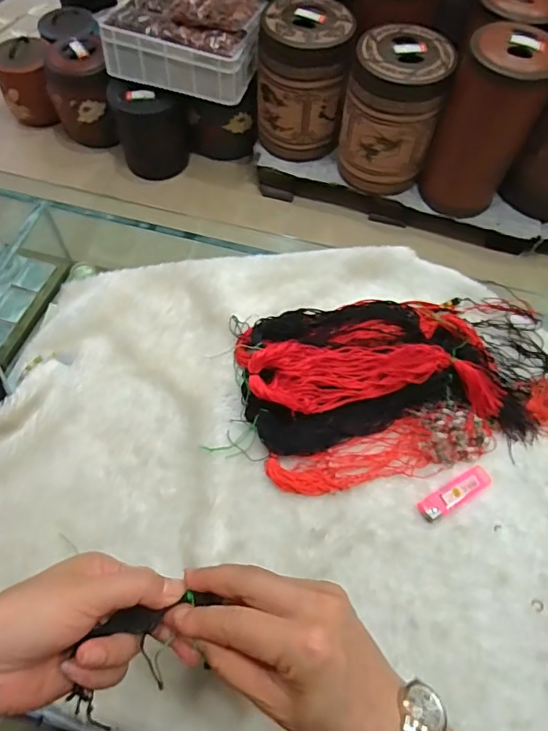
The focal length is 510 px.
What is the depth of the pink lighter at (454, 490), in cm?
50.6
